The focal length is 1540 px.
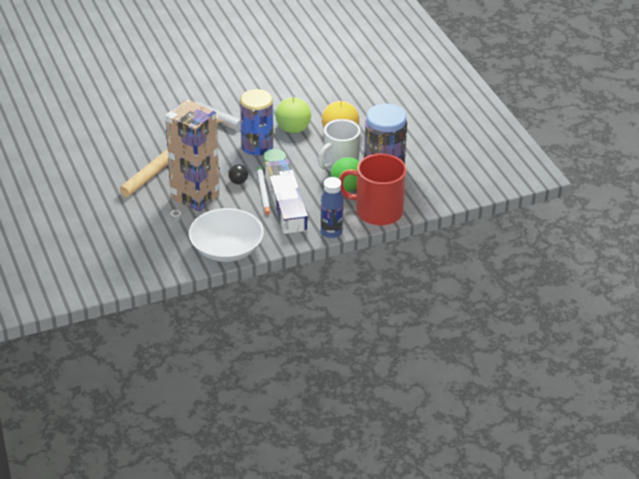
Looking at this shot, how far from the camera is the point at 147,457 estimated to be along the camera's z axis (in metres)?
3.554

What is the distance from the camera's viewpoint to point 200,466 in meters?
3.536

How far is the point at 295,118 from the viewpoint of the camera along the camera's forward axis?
3096mm

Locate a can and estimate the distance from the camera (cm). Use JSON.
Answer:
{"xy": [257, 122], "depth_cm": 302.2}

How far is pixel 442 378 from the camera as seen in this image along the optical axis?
3759 millimetres

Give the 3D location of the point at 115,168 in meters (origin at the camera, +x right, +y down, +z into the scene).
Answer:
(-0.405, -0.142, 3.047)

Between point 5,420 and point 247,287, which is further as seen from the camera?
point 247,287

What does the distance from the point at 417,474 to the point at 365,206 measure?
0.876 m

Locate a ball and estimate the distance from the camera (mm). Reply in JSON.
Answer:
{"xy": [238, 174], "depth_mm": 2985}

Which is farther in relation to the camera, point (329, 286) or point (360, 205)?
point (329, 286)

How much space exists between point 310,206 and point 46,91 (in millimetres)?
672

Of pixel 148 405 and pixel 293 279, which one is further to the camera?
pixel 293 279

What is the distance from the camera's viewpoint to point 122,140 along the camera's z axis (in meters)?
3.117

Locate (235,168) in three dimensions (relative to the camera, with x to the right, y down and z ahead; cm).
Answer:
(-16.4, -13.9, 298.9)

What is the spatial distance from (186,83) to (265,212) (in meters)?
0.473

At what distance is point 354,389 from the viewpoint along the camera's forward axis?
3.727 m

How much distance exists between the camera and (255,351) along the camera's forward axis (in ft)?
12.538

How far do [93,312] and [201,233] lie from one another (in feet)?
0.859

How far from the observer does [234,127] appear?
312.8 centimetres
